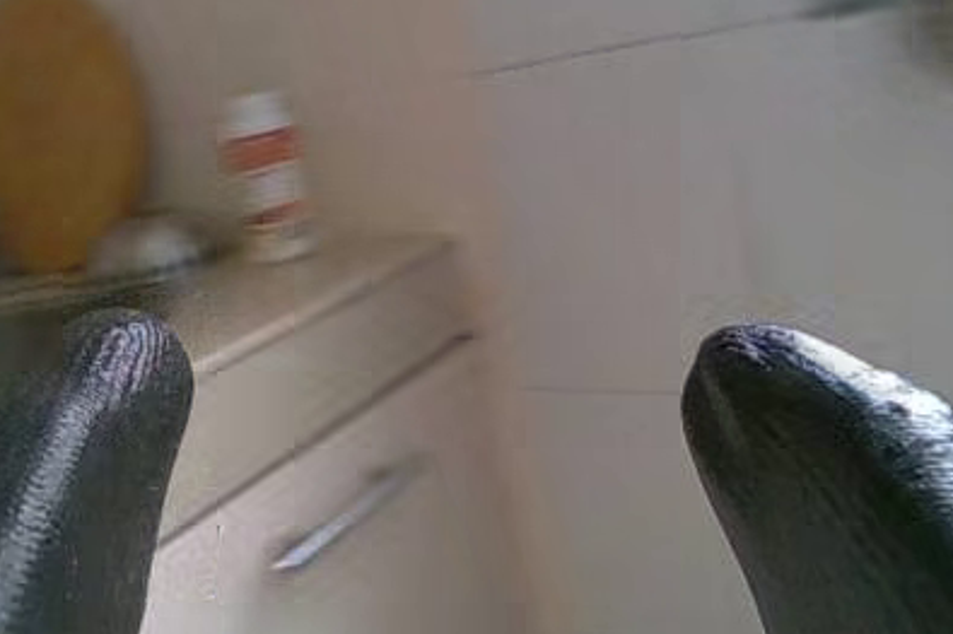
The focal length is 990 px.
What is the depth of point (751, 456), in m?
0.09
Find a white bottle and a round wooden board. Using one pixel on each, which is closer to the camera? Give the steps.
White bottle: at (261, 141), depth ≈ 76.3 cm
Round wooden board: at (51, 92), depth ≈ 90.3 cm
Depths: 76.3 < 90.3
Closer to the camera: white bottle
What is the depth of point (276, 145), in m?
0.77
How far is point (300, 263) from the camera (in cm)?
76.7
